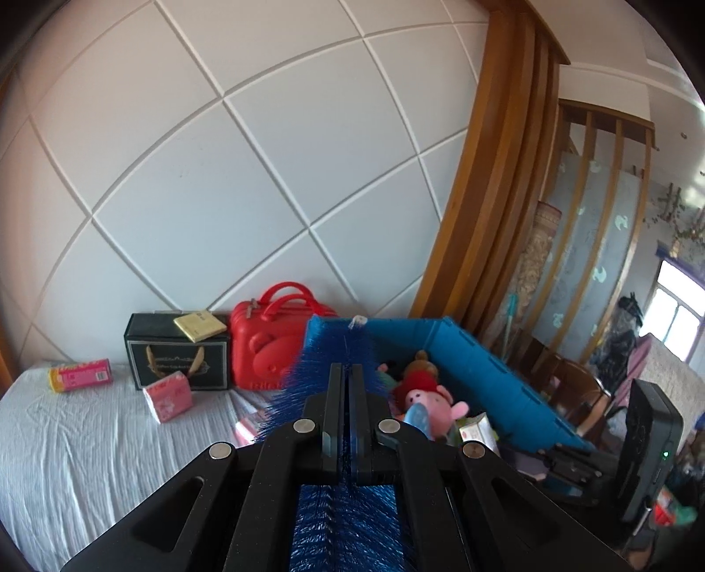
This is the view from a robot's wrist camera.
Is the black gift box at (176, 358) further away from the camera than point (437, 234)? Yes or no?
No.
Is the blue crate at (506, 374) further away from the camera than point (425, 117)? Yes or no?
No.
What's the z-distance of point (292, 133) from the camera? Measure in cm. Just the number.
57.9
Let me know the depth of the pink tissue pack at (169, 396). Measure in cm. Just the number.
51.4
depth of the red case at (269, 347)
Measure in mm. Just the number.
640
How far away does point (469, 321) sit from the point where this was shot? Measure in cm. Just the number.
107.3
